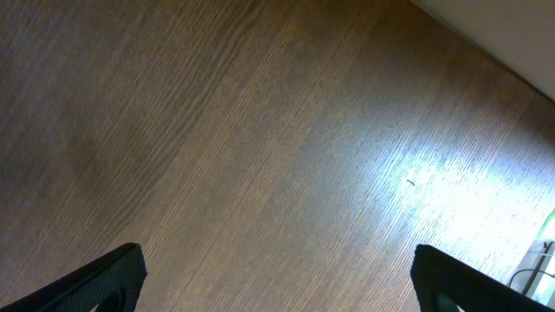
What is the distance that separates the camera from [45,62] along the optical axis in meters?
0.26

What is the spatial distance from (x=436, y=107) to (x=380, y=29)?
10.0cm

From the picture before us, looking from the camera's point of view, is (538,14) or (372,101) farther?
(372,101)

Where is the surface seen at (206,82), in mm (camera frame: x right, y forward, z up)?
(-66, 272, 70)

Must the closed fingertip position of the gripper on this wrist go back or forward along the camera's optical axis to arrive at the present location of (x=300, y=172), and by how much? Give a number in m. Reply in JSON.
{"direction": "forward", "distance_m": 0.188}

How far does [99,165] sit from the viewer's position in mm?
268

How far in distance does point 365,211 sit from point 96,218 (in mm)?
267

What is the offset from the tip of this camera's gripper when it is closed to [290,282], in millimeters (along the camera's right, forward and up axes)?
(16, 193, -96)

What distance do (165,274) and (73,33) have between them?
247mm

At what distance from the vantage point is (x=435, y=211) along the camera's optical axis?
29.6cm

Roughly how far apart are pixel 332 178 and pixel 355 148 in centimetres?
3.9

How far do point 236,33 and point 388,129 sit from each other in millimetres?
179

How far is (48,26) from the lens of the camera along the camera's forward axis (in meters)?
0.26

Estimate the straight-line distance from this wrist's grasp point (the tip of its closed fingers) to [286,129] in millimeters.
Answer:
195

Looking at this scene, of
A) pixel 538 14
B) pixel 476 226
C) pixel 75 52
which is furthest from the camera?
pixel 476 226

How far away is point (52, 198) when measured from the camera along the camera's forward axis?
26.6 cm

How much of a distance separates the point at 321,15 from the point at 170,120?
0.590 ft

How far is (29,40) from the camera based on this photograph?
0.846 ft

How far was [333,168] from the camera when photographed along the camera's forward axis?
0.28 m

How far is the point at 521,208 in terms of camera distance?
304 millimetres

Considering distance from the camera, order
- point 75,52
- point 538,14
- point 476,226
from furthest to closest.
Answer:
point 476,226, point 75,52, point 538,14

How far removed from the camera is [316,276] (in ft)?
0.95

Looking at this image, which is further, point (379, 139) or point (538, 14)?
point (379, 139)

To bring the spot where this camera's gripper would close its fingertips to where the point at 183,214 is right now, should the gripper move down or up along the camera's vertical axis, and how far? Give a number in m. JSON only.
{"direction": "down", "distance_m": 0.024}

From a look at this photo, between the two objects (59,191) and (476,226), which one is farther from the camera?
(476,226)

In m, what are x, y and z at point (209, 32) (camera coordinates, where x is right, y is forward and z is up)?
(-0.063, 0.269, 0.118)

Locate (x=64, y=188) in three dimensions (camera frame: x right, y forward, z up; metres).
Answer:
(-0.201, 0.267, -0.032)
